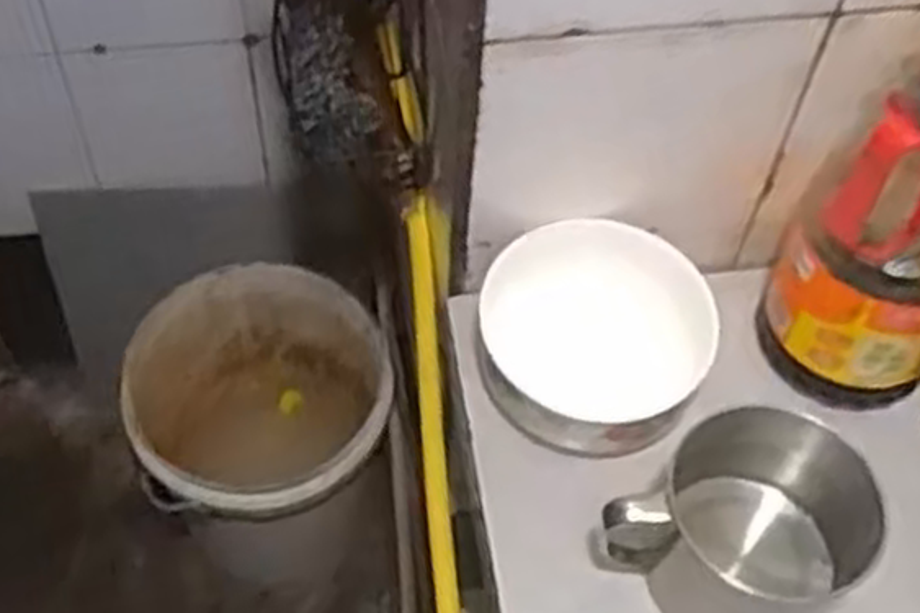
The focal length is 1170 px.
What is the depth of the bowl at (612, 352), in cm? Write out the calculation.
Opposite edges: (475, 334), (719, 334)
True span ≈ 15.7 cm
Span in pixels = 719 − 475 = 244 px
Depth = focal length × true span ÷ span in pixels = 1170 × 15.7 ÷ 244 = 75.3 cm
